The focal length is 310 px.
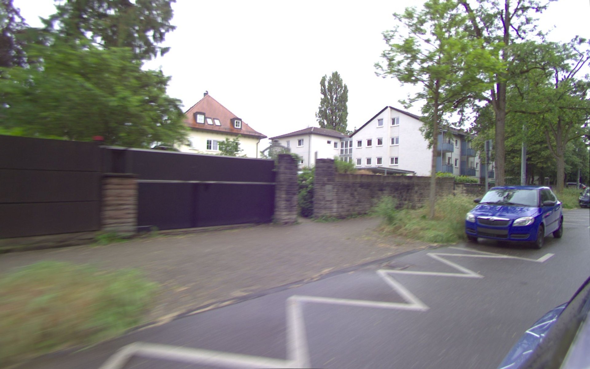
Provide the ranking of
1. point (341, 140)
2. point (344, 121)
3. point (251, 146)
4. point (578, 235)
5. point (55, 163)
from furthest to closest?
point (344, 121), point (341, 140), point (251, 146), point (578, 235), point (55, 163)

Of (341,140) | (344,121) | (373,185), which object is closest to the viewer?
(373,185)

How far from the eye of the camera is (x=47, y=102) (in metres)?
7.58

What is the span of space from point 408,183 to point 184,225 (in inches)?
425

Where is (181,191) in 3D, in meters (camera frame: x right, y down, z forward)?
(-2.96, 0.26, 8.21)

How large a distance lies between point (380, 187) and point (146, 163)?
31.0ft

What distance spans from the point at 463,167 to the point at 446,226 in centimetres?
4152

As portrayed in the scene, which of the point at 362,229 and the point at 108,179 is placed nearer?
the point at 108,179

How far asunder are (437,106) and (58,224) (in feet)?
64.2

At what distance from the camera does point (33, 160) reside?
5.87 m

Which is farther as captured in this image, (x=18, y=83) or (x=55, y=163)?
(x=18, y=83)

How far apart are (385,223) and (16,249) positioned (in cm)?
880

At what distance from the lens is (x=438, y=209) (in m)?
10.3

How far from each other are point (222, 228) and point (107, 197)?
314 cm

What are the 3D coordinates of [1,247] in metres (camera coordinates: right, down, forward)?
(-5.35, 1.18, 5.63)

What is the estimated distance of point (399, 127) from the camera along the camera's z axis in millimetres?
43633

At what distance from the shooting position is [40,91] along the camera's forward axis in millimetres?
7642

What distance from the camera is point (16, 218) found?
5.72 m

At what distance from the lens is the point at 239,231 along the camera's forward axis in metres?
8.44

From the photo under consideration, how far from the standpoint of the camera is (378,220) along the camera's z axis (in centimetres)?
1122

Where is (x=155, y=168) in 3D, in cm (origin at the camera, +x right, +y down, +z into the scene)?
(-347, -30, 777)

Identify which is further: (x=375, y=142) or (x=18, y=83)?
(x=375, y=142)

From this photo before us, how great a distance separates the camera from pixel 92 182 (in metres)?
6.50
